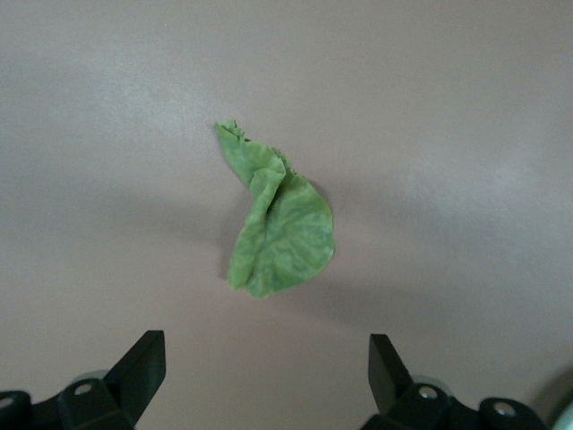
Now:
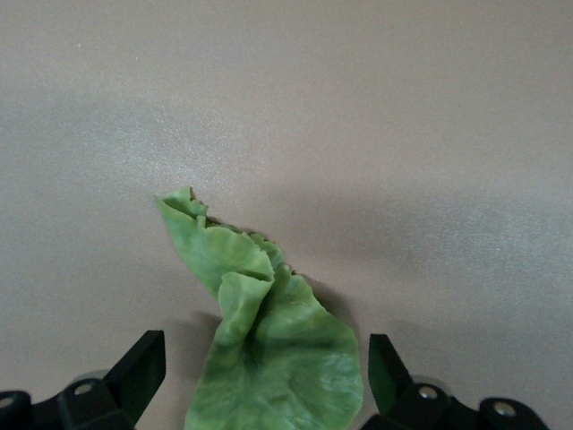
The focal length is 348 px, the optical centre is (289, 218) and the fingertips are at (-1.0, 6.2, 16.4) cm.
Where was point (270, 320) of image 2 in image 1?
[282, 198]
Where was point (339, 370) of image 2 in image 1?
[321, 233]
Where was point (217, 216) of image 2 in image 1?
[250, 137]
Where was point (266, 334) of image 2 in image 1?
[279, 206]
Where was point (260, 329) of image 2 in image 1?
[275, 204]
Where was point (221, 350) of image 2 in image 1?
[253, 214]
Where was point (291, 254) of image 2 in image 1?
[294, 163]
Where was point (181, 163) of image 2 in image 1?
[229, 104]
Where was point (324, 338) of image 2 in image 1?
[313, 210]
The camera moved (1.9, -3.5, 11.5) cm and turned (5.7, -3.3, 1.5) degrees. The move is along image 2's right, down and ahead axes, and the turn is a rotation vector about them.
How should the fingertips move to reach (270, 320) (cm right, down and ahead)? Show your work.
Match in image 1: (282, 198)
Lens distortion: small
With the camera's turn undone = (282, 198) rotated by (-5.7, 3.3, -1.5) degrees = (302, 233)
Disparity in y = 233 - 320 = -87 px
Pixels from centre = 233 - 218 = 15 px
Depth = (focal length * move down - pixels from centre * move ahead) / disparity = (348 * (-3.5) - 15 * 11.5) / (-87) = (-1218 - 172.5) / (-87) = -1390.5 / (-87) = 16.0 cm
Right of the camera = (x - centre x) * depth / focal length = (270 - 289) * 16.0 / 348 = -0.9 cm
Down from the camera = (y - centre y) * depth / focal length = (320 - 218) * 16.0 / 348 = 4.7 cm
Offset = (right, down, depth) - fingertips = (-0.9, 4.7, 16.0) - (-1.0, 6.2, 16.4) = (0.1, -1.5, -0.4) cm
Between the fingers? maybe
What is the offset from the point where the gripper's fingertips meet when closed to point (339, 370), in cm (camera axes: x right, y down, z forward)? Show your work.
Match in image 1: (321, 233)
Lens distortion: small
With the camera's turn undone = (321, 233) rotated by (-5.7, 3.3, -1.5) degrees = (343, 267)
Disparity in y = 267 - 370 = -103 px
Pixels from centre = 267 - 218 = 49 px
Depth = (focal length * move down - pixels from centre * move ahead) / disparity = (348 * (-3.5) - 49 * 11.5) / (-103) = (-1218 - 563.5) / (-103) = -1781.5 / (-103) = 17.3 cm
Right of the camera = (x - centre x) * depth / focal length = (339 - 289) * 17.3 / 348 = 2.5 cm
Down from the camera = (y - centre y) * depth / focal length = (370 - 218) * 17.3 / 348 = 7.6 cm
Offset = (right, down, depth) - fingertips = (2.5, 7.6, 17.3) - (-1.0, 6.2, 16.4) = (3.5, 1.4, 0.9) cm
Between the fingers? maybe
